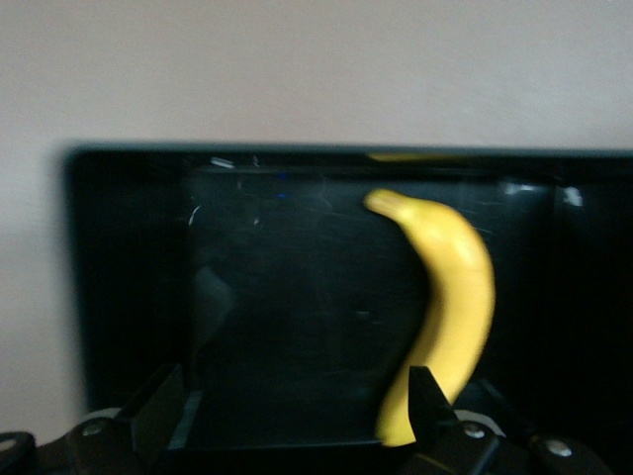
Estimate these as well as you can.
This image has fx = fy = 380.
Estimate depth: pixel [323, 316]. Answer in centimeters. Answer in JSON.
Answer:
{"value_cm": 28.8}
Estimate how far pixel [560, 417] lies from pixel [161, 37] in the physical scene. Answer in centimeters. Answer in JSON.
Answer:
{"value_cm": 39.5}
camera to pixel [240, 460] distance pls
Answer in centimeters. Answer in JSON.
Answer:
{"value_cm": 29.2}
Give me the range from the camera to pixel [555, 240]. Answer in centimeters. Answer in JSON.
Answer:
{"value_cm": 29.0}
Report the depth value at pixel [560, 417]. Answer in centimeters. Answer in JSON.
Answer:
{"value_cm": 28.8}
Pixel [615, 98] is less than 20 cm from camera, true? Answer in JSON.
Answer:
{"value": false}
